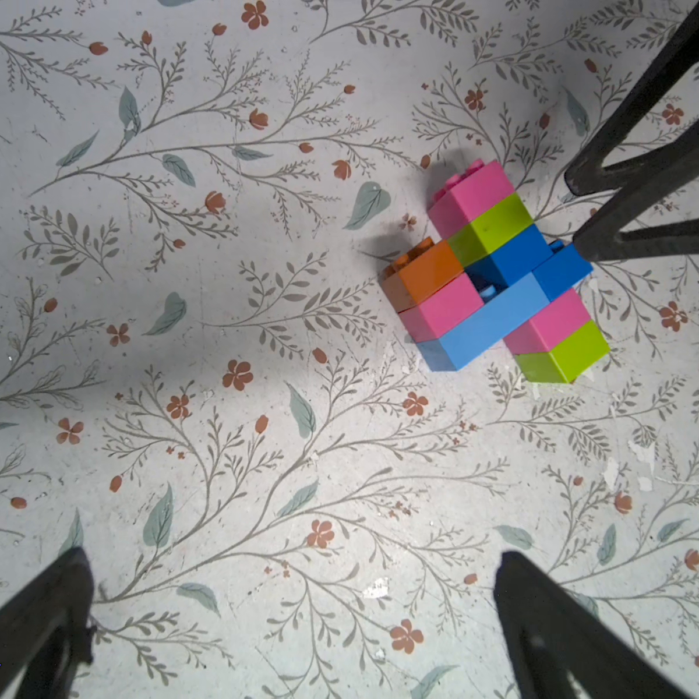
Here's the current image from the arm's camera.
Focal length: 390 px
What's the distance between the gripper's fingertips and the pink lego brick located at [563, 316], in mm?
192 millimeters.

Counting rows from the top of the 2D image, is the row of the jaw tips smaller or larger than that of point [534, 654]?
Smaller.

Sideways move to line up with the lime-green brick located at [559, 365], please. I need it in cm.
13.5 centimeters right.

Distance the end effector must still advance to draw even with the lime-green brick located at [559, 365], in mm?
121 millimeters.

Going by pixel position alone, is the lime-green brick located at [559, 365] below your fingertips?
No.

